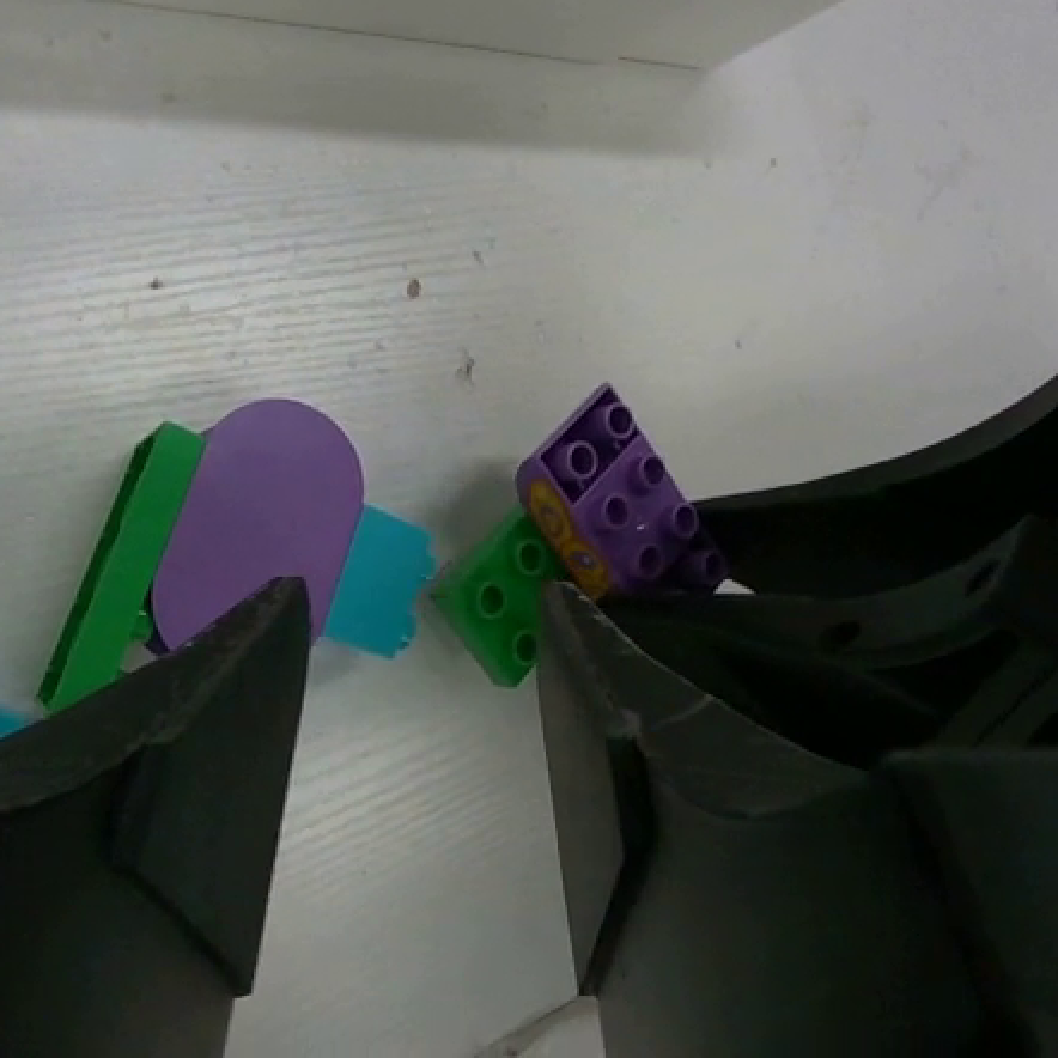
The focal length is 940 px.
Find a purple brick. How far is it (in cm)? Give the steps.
Location: (599, 494)
Edges: (559, 553), (670, 479)
Apparent size = √((670 − 559)² + (553 − 479)²) = 133 px
Physical size ≈ 3.4 cm
Depth = focal length × physical size / apparent size = 940 × 3.4 / 133 = 24.0 cm
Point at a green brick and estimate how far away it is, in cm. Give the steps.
Location: (489, 592)
Edges: (462, 640), (560, 565)
Apparent size = √((560 − 462)² + (640 − 565)²) = 123 px
Physical size ≈ 3.2 cm
Depth = focal length × physical size / apparent size = 940 × 3.2 / 123 = 24.5 cm
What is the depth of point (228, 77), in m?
0.240
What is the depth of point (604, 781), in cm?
9.5
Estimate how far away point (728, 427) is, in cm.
31.6
